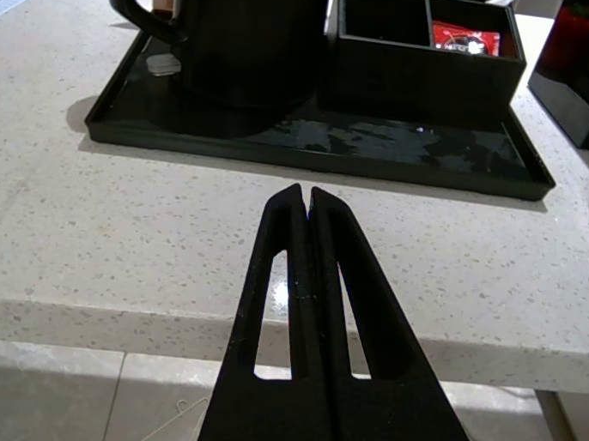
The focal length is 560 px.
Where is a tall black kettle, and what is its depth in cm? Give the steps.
Pixel: (240, 33)
Edge pixels: (121, 13), (324, 13)
Apparent span = 324 − 121 = 203 px
Actual span ≈ 16.3 cm
Distance from the camera = focal length × actual span ÷ apparent span = 560 × 16.3 ÷ 203 = 45.0 cm
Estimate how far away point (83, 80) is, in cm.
49.2
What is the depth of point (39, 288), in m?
0.304
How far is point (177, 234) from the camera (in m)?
0.351
